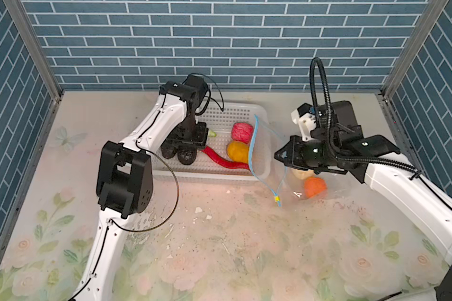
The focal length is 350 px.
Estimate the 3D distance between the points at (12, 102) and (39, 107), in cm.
17.6
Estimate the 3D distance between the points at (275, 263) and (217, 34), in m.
0.68
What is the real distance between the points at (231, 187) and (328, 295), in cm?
35.6
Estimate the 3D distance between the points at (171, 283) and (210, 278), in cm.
9.4
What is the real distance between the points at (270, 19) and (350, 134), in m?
0.52
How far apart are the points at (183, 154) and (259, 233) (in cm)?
29.9
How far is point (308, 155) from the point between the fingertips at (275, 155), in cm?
12.4
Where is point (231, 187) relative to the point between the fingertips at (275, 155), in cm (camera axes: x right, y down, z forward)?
-9.6, 10.7, 15.6
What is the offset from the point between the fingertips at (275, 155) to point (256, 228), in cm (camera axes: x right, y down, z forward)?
-3.4, 20.1, 7.9
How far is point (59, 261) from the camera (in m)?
0.86
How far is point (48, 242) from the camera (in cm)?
89.1
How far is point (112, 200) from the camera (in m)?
0.66
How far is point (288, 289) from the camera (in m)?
0.82
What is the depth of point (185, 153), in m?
1.00
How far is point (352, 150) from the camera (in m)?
0.60
